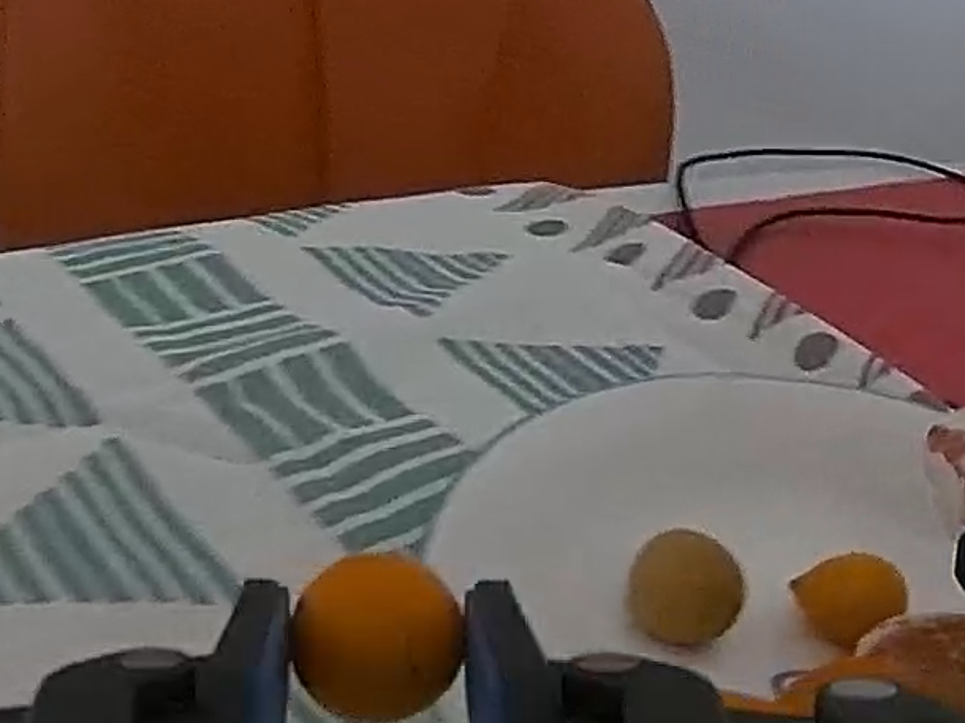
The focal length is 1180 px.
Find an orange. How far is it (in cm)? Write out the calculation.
Pixel: (374, 627)
Opposite edges: (377, 554), (377, 722)
Size in the image = 722 - 554 = 168 px
Real size ~ 2.2 cm
Distance from the camera = focal length * real size / size in the image = 1180 * 2.2 / 168 = 15.5 cm
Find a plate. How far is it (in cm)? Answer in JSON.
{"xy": [794, 470], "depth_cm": 30.1}
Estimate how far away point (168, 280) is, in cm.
41.2
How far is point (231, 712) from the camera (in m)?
0.104
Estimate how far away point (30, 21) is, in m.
0.574
